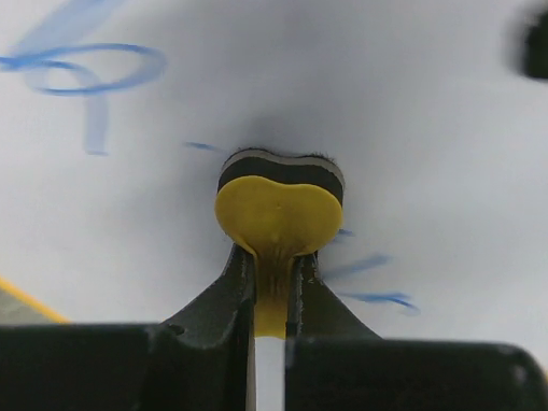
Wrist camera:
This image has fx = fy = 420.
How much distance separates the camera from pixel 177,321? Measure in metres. 0.082 m
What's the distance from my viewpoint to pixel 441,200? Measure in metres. 0.133 m
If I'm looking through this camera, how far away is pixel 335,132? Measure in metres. 0.124 m
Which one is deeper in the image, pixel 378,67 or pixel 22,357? pixel 378,67
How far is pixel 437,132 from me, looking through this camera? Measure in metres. 0.120 m
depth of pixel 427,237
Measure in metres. 0.143 m
